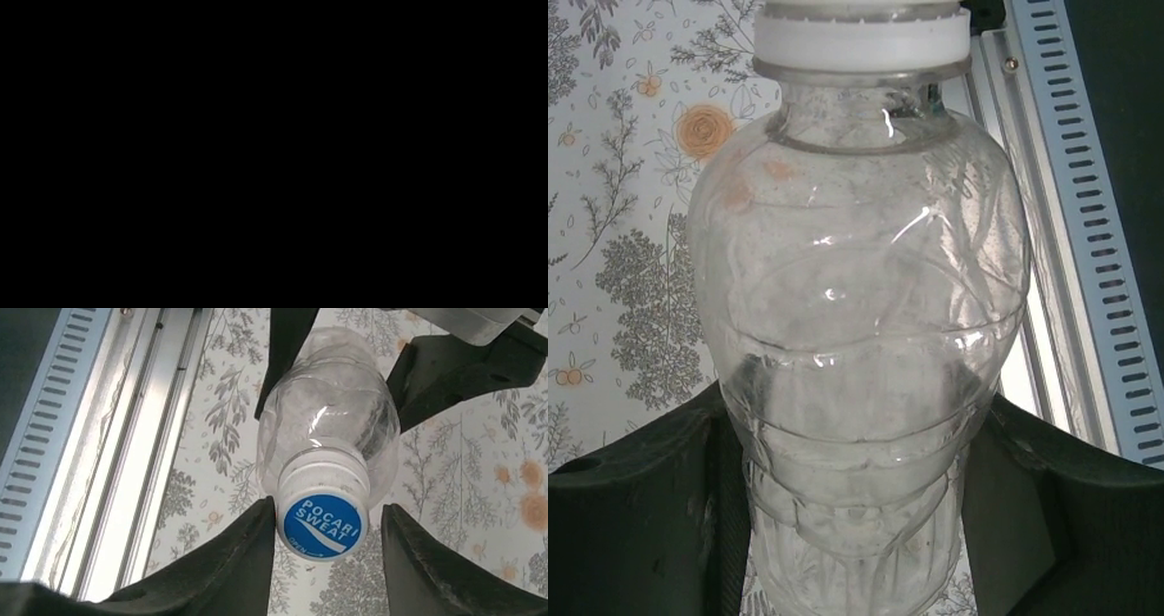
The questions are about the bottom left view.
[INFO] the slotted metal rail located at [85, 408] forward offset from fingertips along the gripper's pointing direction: 20.8 cm
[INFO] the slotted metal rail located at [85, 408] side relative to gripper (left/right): Left
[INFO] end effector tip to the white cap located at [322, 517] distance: 0.9 cm
